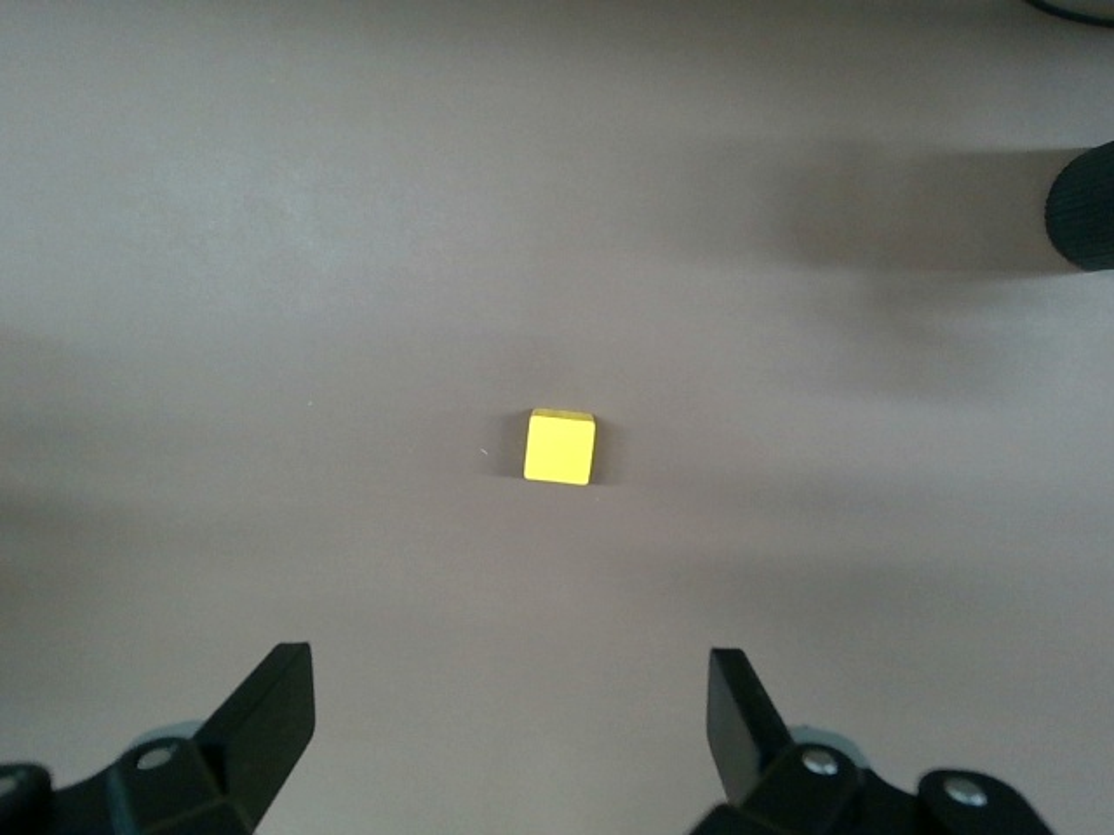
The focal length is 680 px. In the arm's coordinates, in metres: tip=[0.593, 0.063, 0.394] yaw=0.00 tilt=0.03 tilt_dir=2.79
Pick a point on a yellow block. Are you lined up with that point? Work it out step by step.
Yellow block: at (563, 435)
Spot straight below the gripper: (553, 450)
Error right in the image ≈ 0.008 m
Error up in the image ≈ 0.011 m
Image right, in the arm's axes = (cos(yaw), sin(yaw)) = (cos(0.00), sin(0.00)) = (1.000, 0.000)
Image up, in the arm's axes = (-sin(yaw), cos(yaw)) = (0.000, 1.000)
Move = error right × image right + error up × image up = 0.008 × (1.000, 0.000) + 0.011 × (0.000, 1.000) = (0.008, 0.011) m
New position = tip + move = (0.593, 0.063) + (0.008, 0.011) = (0.601, 0.074) m
Distance to move = √(0.008² + 0.011²) = 0.014 m
Lined up (within 0.02 m)? 0.014 < 0.02, so yes
